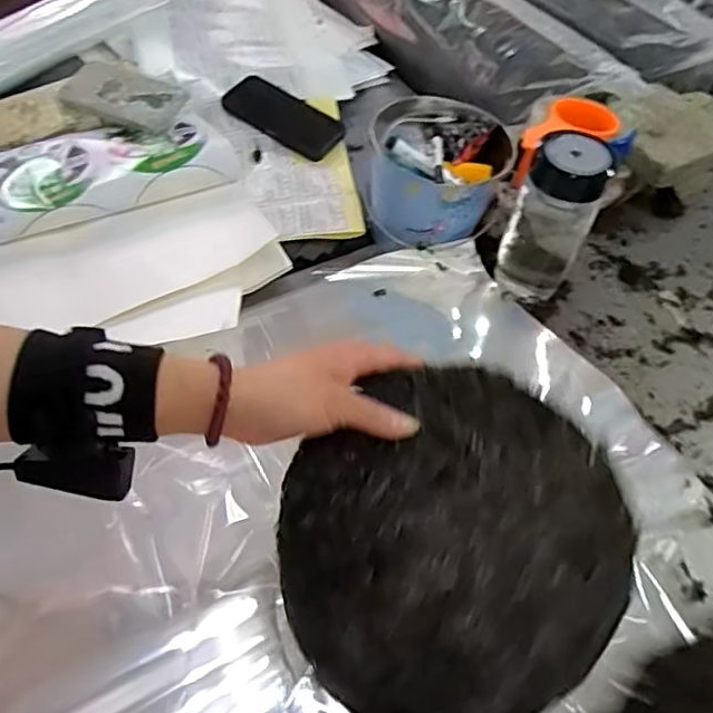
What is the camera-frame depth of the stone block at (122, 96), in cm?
84.1
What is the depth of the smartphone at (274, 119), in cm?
88.0
